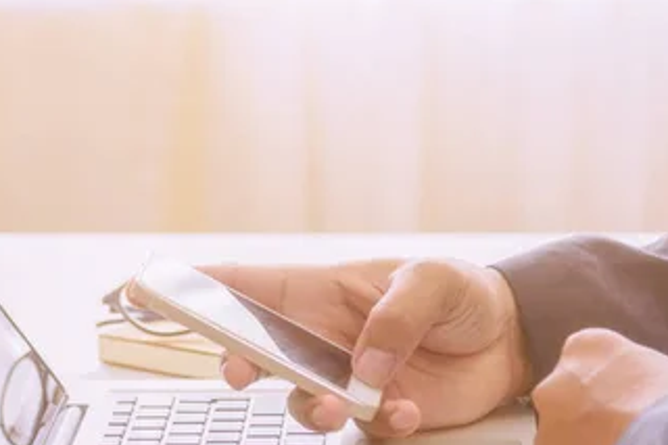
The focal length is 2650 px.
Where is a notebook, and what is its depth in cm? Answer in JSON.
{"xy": [159, 352], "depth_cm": 140.7}
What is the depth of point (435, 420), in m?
1.305
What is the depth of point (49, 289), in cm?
156.4
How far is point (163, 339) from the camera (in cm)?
141.0
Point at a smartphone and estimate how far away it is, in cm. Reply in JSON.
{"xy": [251, 333], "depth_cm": 122.5}
